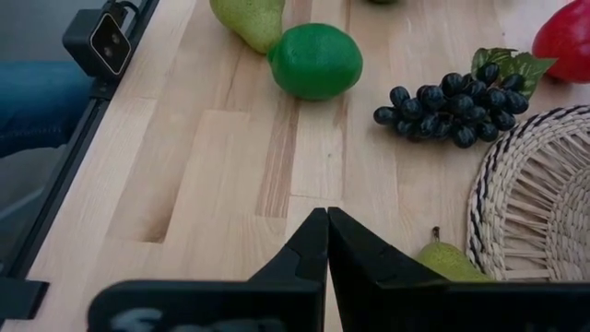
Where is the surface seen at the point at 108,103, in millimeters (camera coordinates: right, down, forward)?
(-182, -62, 286)

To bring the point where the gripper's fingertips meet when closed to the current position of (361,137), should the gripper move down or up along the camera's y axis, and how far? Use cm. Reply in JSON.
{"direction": "up", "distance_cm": 4.7}

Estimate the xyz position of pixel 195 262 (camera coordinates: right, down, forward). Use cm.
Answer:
(-7.6, 7.2, 22.6)

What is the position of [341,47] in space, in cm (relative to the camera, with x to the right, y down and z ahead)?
(3.9, -10.3, 25.6)

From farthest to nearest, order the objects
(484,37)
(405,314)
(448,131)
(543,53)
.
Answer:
(484,37), (543,53), (448,131), (405,314)

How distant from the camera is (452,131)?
0.259 metres

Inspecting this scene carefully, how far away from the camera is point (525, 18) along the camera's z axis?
370 mm

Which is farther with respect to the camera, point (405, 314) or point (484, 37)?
point (484, 37)

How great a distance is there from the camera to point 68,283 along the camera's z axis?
0.705 ft

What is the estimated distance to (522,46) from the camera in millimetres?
348

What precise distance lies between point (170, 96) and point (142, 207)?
0.114 meters

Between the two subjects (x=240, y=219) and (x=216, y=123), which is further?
(x=216, y=123)

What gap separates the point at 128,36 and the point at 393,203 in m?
0.324

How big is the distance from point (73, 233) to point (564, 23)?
0.479m

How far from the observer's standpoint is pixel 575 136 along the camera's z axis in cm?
29.0

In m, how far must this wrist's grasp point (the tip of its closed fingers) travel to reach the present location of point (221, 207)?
0.155

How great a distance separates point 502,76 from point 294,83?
20.1 centimetres

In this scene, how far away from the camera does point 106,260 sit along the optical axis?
22.3 cm

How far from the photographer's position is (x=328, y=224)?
89mm

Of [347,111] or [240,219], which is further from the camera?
[347,111]

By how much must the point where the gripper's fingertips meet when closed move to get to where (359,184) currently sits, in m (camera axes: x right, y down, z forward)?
(0.045, -0.004, 0.152)

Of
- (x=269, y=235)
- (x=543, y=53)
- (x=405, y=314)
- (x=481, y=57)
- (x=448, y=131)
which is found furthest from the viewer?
(x=543, y=53)

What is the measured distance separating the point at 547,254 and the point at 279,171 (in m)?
0.227

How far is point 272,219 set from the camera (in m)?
0.243

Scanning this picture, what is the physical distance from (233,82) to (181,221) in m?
0.148

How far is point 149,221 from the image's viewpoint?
0.238m

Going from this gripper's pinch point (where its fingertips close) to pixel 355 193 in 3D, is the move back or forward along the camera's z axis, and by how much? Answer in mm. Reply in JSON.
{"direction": "forward", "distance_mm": 148}
